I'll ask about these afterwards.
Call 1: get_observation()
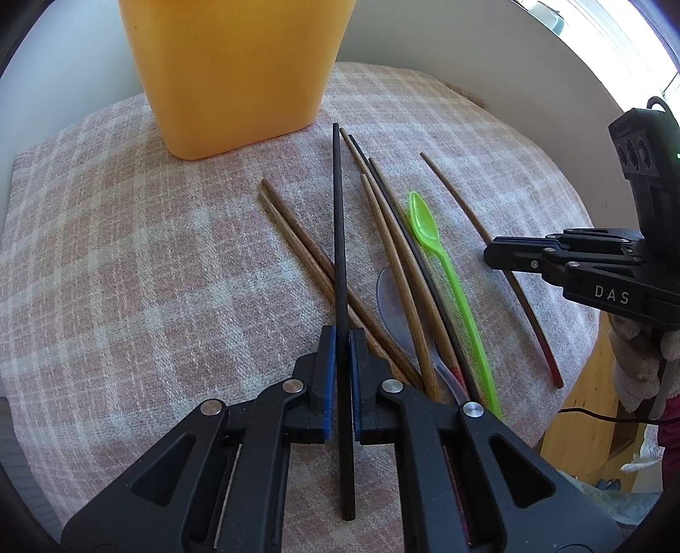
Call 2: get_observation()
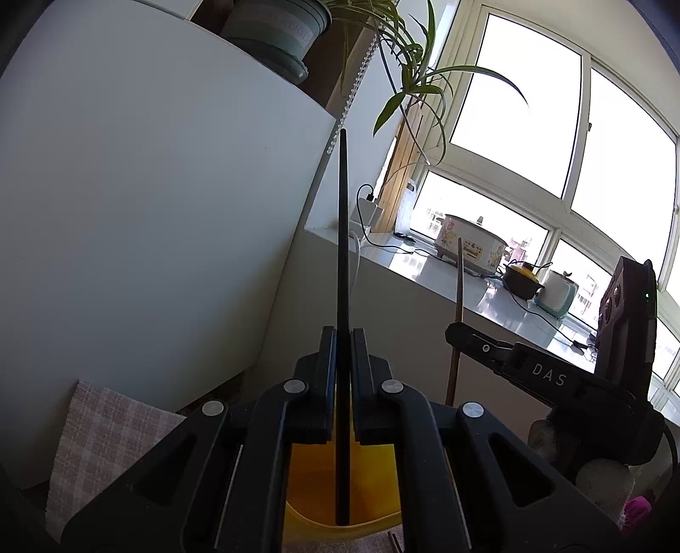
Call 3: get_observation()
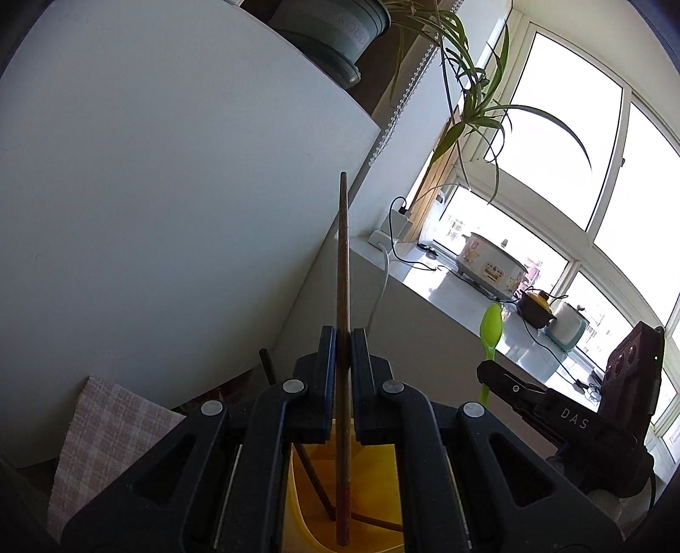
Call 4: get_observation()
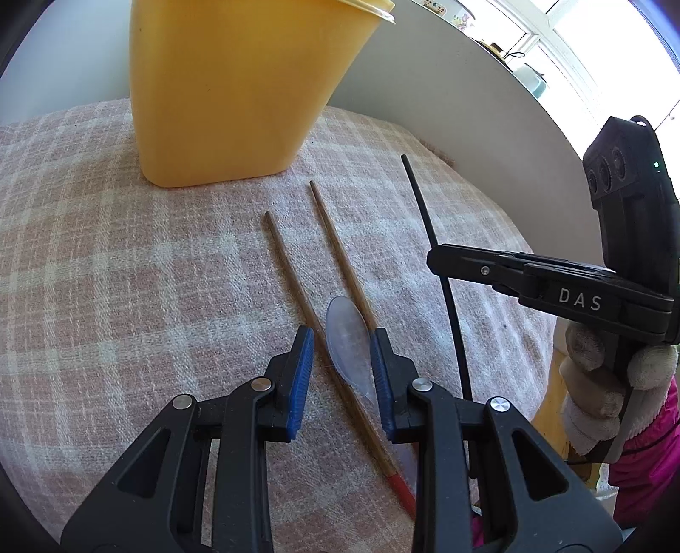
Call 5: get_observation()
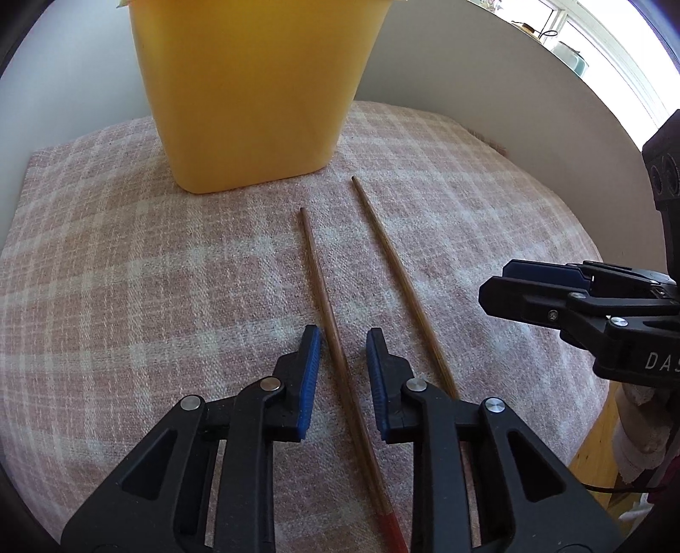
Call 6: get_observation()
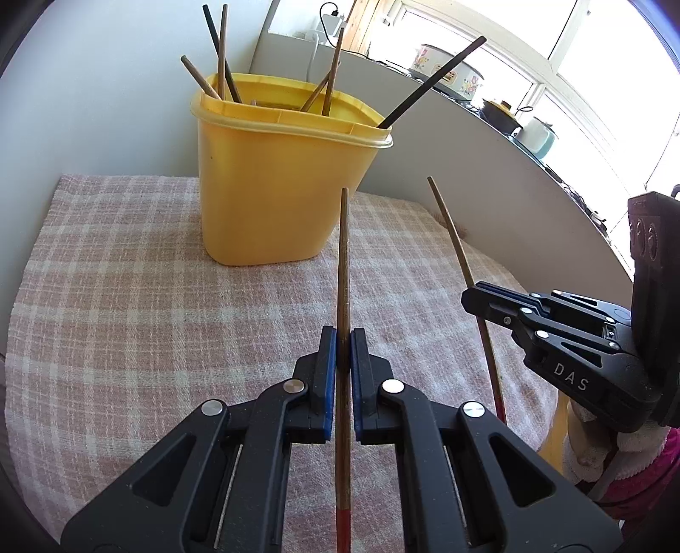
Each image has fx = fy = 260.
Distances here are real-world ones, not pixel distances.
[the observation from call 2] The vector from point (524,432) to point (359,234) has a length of 53.3 centimeters.
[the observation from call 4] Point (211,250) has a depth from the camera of 13.2 centimeters.
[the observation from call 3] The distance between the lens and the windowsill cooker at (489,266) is 72.9 centimeters.
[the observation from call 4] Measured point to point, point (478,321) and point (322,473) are 17.3 centimeters apart.
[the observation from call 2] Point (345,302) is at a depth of 12.5 centimeters.
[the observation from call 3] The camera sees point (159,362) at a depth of 25.5 centimeters.
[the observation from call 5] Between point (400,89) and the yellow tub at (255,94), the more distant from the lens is point (400,89).
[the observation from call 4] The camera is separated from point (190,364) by 10.0 centimeters.
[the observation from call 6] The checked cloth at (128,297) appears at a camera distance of 15.9 centimeters.
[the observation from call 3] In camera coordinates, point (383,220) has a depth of 58.7 centimeters.
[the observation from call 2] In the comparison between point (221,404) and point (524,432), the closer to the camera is point (221,404).
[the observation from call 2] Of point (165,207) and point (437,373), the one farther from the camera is point (437,373).
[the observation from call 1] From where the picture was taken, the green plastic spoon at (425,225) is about 15.5 centimeters away.
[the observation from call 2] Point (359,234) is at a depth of 53.4 centimeters.
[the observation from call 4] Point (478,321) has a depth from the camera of 20.1 centimeters.
